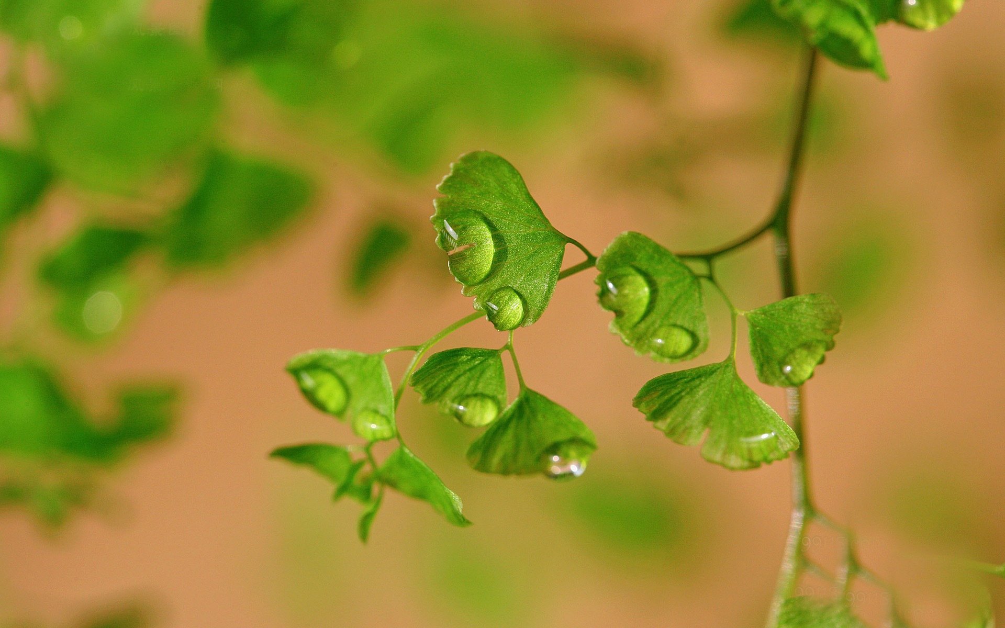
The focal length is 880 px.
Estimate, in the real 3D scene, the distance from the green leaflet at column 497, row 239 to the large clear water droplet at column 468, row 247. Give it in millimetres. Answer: Just about 2mm.
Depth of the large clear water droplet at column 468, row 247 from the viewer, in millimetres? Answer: Around 60mm.
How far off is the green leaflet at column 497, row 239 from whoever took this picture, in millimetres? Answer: Roughly 61mm from the viewpoint.
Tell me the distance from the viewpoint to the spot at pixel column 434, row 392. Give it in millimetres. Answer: 62mm, roughly.
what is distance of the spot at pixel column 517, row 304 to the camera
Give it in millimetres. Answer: Estimated at 59mm.
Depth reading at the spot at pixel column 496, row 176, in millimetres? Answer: The depth is 61mm.
